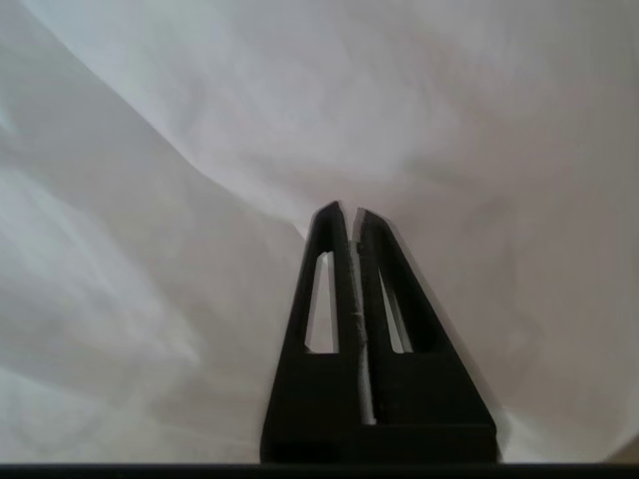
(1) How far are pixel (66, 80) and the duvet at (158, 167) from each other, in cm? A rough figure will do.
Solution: 6 cm.
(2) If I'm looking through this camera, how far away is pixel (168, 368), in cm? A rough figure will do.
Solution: 20 cm.
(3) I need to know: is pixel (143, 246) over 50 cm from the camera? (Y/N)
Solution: N.
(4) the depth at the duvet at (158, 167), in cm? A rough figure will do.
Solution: 20 cm.
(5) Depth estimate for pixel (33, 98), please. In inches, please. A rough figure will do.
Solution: 8 in.
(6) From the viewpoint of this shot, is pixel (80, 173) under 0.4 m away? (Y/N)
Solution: Y.
